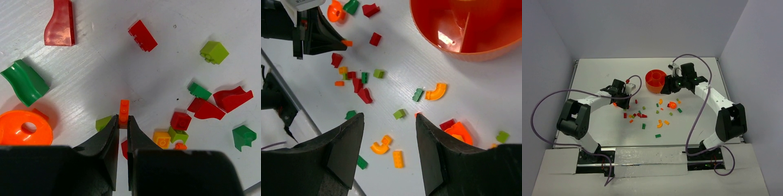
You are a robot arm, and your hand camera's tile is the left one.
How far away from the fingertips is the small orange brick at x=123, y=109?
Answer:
16 mm
